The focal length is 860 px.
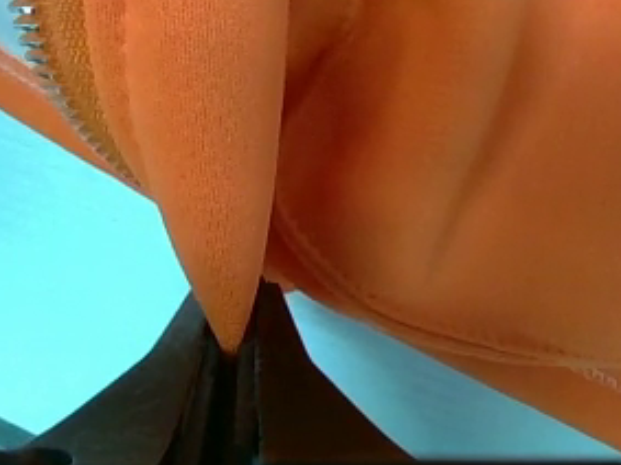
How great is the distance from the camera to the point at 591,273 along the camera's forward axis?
0.168 metres

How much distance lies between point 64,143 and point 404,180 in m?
0.099

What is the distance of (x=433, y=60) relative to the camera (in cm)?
16.6

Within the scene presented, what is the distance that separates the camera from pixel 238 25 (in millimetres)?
118

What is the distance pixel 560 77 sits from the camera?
163 mm

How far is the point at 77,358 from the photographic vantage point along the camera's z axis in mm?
252

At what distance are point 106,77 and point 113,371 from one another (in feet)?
0.478

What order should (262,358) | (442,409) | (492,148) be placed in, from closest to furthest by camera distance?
(262,358) < (492,148) < (442,409)

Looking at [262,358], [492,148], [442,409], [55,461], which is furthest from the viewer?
[442,409]

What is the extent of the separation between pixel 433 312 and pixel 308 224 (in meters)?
0.033

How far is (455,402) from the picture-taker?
21.7cm

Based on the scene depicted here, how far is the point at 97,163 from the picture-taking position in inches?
8.92

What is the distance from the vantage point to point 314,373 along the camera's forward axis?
101mm

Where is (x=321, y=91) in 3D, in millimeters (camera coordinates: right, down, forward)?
(2, -30, 180)

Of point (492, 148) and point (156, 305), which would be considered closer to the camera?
point (492, 148)

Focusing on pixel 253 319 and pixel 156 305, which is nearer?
pixel 253 319

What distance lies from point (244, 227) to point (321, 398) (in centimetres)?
3.6

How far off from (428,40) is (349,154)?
1.14 inches

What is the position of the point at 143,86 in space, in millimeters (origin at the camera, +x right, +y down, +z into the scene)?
(-23, -20, 118)

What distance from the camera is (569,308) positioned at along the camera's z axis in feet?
0.565

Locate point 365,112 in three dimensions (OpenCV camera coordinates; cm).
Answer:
(1.1, -2.5, 17.6)

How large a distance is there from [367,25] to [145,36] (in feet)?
0.211
